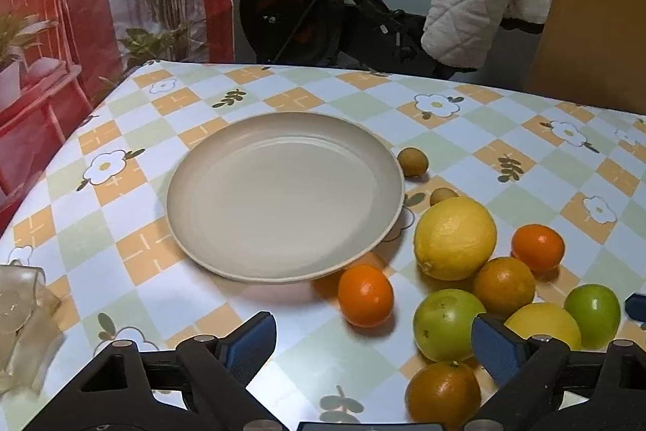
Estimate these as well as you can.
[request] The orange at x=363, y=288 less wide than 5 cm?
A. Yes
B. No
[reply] A
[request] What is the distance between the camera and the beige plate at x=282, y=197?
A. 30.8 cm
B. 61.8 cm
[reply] A
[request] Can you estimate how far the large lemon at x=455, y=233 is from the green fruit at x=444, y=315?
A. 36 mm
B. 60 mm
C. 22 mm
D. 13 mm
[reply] B
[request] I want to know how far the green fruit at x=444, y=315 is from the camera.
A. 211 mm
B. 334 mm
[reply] A
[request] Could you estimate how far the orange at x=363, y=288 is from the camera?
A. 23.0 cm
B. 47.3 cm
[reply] A
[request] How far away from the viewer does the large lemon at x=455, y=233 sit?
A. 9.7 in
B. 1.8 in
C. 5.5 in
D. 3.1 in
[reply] A
